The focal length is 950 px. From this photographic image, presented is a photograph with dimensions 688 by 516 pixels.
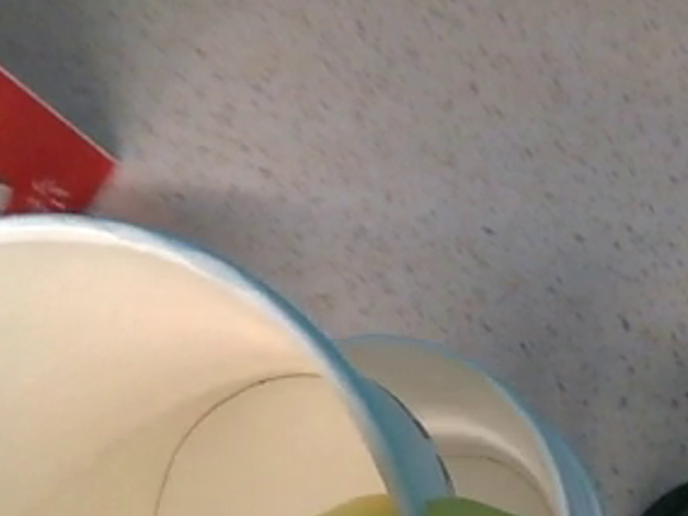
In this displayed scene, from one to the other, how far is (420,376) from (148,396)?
0.088 metres

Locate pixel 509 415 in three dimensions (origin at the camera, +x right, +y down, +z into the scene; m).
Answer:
(0.037, 0.035, 0.213)

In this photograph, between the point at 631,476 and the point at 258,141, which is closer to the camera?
the point at 631,476

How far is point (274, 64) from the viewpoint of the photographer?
1.554 feet

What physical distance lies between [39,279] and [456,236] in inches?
12.51

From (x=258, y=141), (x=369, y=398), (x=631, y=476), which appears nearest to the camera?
(x=369, y=398)

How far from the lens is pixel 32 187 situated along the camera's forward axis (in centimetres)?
44.0

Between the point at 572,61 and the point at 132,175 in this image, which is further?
the point at 132,175

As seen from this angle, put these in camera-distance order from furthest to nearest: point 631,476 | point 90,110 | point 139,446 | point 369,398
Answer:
point 90,110 > point 631,476 > point 139,446 > point 369,398

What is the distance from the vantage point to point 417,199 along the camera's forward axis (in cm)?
42.8

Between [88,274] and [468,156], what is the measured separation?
0.334 metres

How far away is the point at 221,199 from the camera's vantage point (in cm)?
45.4

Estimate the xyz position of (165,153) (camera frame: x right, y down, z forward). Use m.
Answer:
(-0.087, -0.052, 0.472)

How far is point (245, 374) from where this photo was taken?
154 millimetres

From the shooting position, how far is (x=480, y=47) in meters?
0.447

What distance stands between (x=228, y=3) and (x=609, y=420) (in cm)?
28.4

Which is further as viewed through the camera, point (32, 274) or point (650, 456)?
point (650, 456)

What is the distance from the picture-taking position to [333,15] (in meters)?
0.474

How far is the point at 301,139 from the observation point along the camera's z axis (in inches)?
17.89

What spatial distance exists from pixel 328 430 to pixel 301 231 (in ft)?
0.921

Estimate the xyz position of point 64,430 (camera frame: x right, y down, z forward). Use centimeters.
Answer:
(-4.1, 2.5, 14.4)

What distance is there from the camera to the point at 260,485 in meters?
0.165

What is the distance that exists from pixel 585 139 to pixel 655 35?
2.44 inches
